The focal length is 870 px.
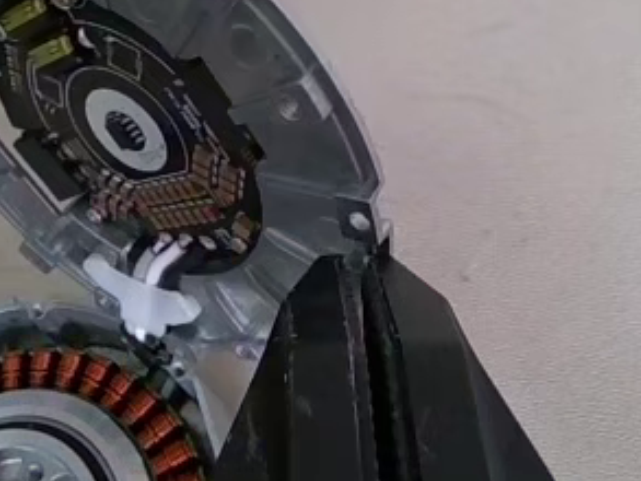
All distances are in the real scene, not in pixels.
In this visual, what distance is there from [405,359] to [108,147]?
2.76 inches

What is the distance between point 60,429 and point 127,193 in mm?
50

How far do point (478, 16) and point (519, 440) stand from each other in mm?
166

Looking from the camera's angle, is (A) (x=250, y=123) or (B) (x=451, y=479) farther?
(A) (x=250, y=123)

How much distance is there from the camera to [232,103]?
0.095 meters

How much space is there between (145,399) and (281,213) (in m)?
0.068

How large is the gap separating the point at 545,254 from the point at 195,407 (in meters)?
0.079

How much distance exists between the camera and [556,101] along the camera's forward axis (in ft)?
0.668

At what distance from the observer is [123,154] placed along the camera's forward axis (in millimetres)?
130

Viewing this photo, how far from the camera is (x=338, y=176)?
93 mm

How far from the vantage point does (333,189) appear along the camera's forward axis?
0.095m

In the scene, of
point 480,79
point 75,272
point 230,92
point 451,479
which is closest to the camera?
point 451,479

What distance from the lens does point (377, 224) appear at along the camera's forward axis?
9.7 cm

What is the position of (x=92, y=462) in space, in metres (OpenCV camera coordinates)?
(-0.041, 0.039, 0.155)

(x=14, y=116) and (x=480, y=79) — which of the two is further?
(x=480, y=79)

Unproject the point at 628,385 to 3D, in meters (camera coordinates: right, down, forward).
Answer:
(0.057, 0.027, 0.169)

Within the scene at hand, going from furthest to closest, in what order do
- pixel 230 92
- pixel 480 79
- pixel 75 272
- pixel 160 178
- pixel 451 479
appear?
1. pixel 480 79
2. pixel 75 272
3. pixel 160 178
4. pixel 230 92
5. pixel 451 479

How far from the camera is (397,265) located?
0.316ft

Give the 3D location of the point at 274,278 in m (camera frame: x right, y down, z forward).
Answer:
(-0.007, 0.005, 0.130)

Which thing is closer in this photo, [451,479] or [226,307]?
[451,479]

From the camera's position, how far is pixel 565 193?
0.626 ft

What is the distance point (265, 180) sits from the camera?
10.2cm

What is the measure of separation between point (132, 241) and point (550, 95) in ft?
0.359
